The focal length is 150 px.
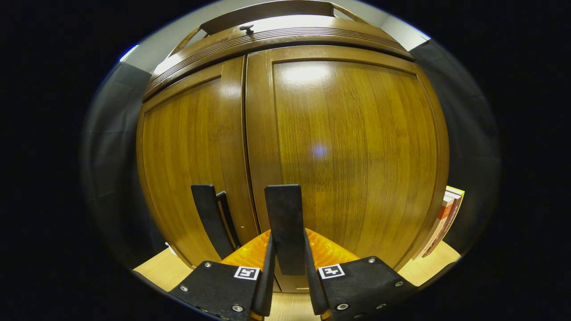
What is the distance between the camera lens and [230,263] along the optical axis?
7.3cm

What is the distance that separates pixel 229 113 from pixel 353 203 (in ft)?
0.629

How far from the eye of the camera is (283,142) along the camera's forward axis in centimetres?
14.9

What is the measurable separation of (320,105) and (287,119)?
4.0 cm

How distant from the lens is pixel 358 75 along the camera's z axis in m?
0.125

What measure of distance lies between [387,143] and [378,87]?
0.267ft

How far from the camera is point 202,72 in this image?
0.146 metres

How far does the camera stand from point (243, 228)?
168 mm

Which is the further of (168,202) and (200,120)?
(168,202)

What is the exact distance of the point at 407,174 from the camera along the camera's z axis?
0.136 m

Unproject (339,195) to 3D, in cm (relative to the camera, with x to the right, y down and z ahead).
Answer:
(6.0, 4.1, 15.1)

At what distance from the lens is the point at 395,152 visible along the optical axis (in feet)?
0.442

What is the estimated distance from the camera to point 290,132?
147 millimetres

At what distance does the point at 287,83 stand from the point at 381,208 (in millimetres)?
209

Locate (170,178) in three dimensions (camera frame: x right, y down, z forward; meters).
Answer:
(-0.197, 0.029, 0.178)

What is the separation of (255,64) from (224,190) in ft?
0.615

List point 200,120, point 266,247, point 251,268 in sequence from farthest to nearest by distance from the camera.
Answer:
point 200,120, point 266,247, point 251,268

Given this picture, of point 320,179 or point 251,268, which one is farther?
point 320,179

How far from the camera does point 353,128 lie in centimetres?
13.8

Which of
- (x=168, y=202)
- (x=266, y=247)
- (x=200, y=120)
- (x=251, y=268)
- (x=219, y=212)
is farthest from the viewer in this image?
(x=168, y=202)

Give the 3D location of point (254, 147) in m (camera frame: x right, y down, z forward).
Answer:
(-0.036, -0.020, 0.152)

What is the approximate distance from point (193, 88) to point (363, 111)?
0.780 feet

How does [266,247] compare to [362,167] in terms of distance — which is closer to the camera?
[266,247]
